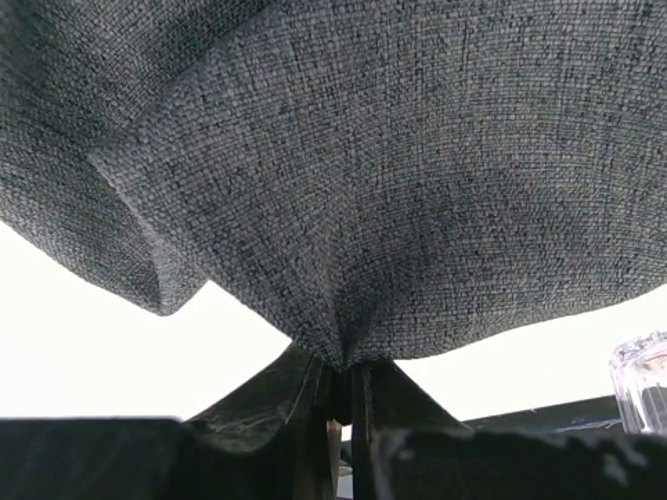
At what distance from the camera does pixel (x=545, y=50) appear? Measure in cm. Pixel (x=545, y=50) sits 11.0 cm from the camera.
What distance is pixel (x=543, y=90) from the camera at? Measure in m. The z-distance from the camera to pixel (x=543, y=90) is 0.114 m.
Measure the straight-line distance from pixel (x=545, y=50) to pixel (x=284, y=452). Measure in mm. Measured in 3D, the distance from pixel (x=545, y=50) to pixel (x=284, y=452) is 93 mm.
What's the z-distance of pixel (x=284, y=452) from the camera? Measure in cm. Measured from the camera, pixel (x=284, y=452) is 6.0 cm away.
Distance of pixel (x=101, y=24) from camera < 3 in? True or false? False.
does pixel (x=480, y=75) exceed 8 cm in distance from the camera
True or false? True.
